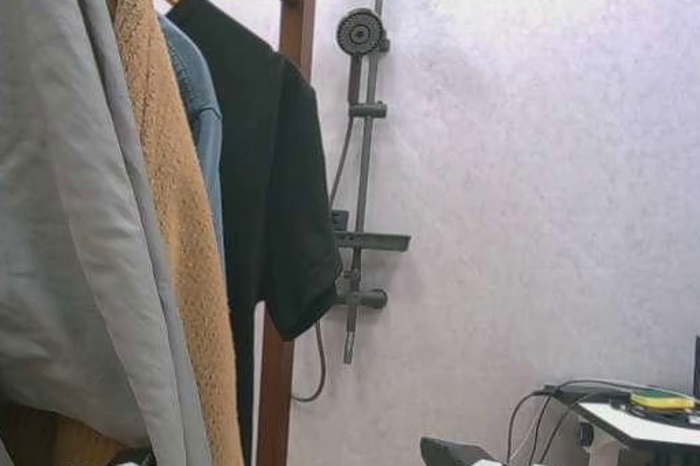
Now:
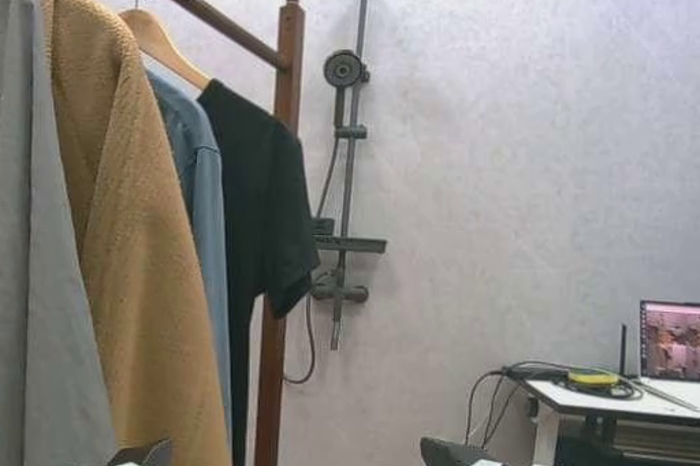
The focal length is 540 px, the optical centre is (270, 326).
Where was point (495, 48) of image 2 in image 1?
[538, 10]
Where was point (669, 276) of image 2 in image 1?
out of view
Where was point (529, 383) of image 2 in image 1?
[583, 406]
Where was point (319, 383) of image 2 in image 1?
[330, 401]
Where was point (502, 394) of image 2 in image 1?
[550, 418]
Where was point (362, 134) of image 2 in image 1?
[381, 112]
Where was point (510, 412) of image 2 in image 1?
[559, 439]
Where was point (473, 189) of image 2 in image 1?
[510, 176]
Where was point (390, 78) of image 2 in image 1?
[413, 47]
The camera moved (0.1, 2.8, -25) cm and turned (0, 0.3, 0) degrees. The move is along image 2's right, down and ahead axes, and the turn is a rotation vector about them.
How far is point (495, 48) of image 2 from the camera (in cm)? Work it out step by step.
In image 1: (538, 10)
Lens distortion: small
Without the rotation = (538, 10) rotated by (0, -0.3, 0) degrees = (534, 11)
Parallax in x = 534 - 495 = 39 px
Pixels from centre = 534 - 270 = 264 px
Depth = (focal length * move right - pixels from centre * move ahead) / parallax = (540 * 0.1 - 264 * (-25)) / 39 = (54 - (-6600)) / 39 = 6654 / 39 = 170.6 cm
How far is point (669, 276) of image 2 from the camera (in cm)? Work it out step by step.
In image 1: out of view, so can't triangulate
Estimated depth ~ 169.8 cm
